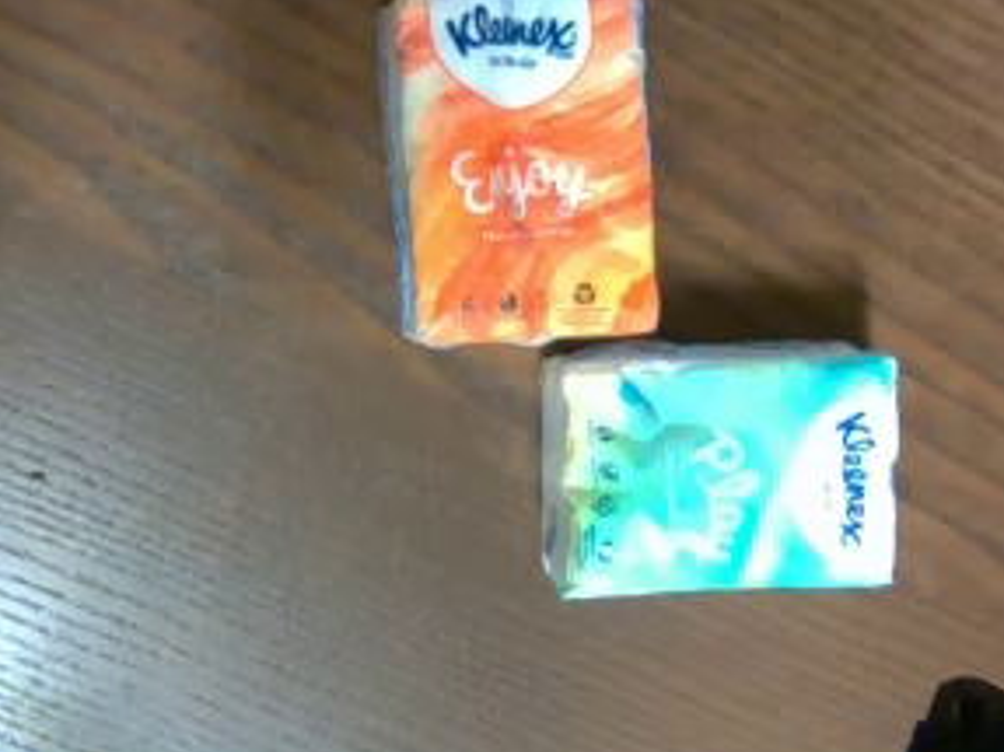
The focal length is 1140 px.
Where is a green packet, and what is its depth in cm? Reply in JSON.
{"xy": [718, 445], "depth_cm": 23.7}
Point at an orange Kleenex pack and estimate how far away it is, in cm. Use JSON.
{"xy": [515, 43], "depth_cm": 23.0}
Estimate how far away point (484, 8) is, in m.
0.23
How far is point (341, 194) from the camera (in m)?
0.26
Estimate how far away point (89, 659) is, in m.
0.26
